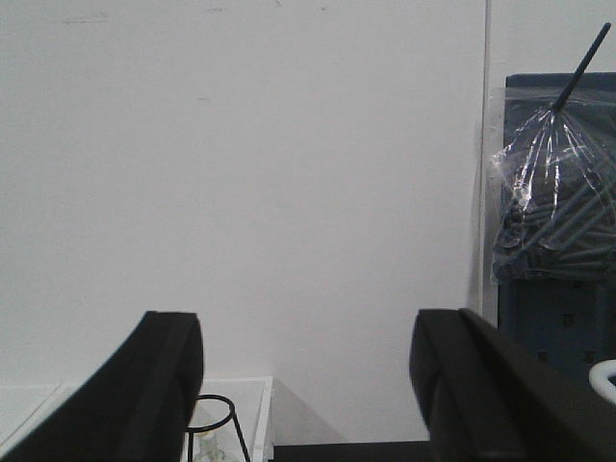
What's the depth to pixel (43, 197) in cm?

roughly 69.5 centimetres

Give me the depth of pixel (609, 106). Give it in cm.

roughly 64.6 centimetres

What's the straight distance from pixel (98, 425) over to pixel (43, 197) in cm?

roughly 71.9 centimetres

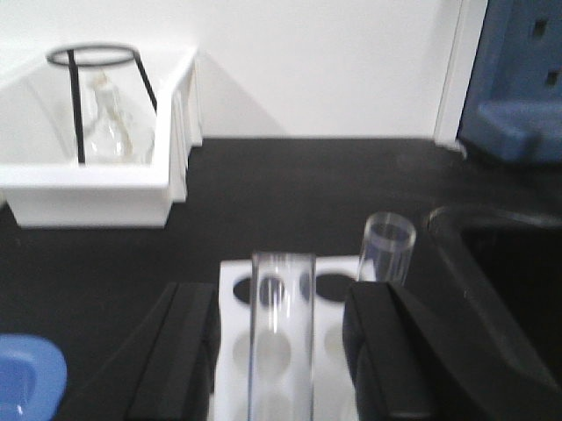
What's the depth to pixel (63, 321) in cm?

roughly 29.8 centimetres

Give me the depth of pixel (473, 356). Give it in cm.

roughly 7.6 centimetres

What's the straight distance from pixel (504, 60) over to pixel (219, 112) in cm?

roughly 35.3 centimetres

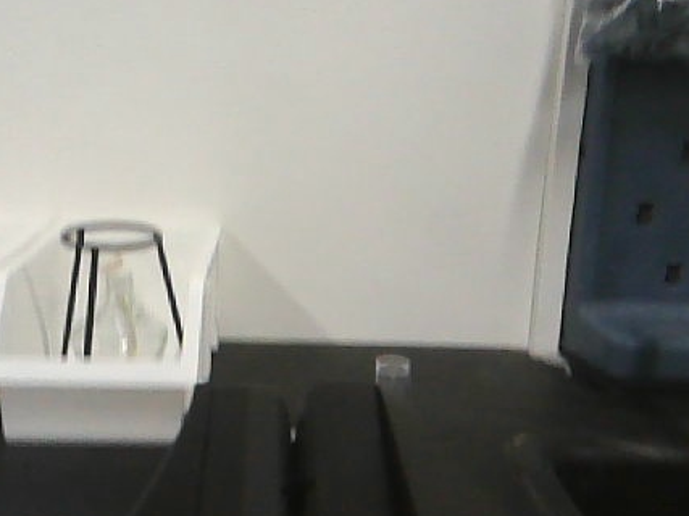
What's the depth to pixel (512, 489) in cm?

roughly 55.7 centimetres

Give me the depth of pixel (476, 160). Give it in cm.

roughly 77.4 centimetres

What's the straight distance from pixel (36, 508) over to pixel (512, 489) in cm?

roughly 31.0 centimetres

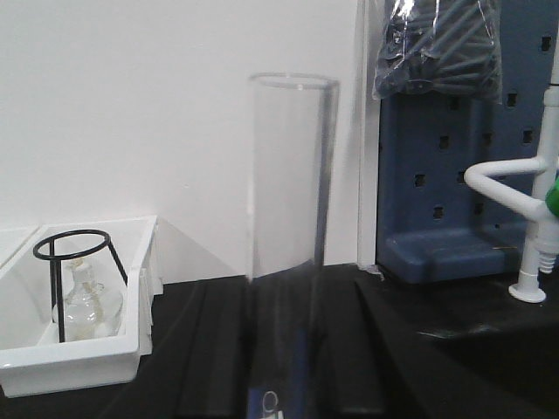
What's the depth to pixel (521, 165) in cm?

roughly 53.2 centimetres

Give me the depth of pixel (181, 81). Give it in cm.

roughly 59.2 centimetres

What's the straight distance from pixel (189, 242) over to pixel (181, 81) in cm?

roughly 23.6 centimetres

